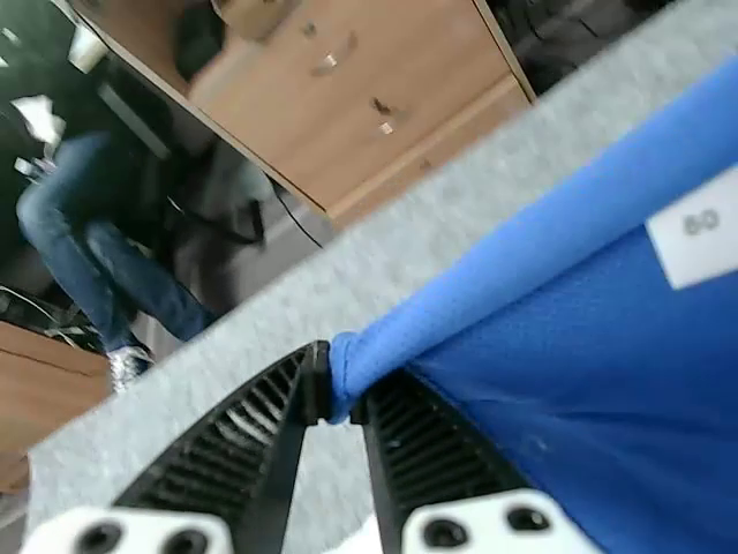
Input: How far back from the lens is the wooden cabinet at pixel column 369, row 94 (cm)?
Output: 111.6 cm
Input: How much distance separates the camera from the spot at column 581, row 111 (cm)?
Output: 27.2 cm
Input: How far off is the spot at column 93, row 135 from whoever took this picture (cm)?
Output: 152.4 cm
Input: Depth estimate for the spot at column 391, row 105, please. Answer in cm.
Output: 114.6 cm
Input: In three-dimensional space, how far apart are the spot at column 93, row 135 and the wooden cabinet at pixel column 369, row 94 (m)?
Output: 0.885 m
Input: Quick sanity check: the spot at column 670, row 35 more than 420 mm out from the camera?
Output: no
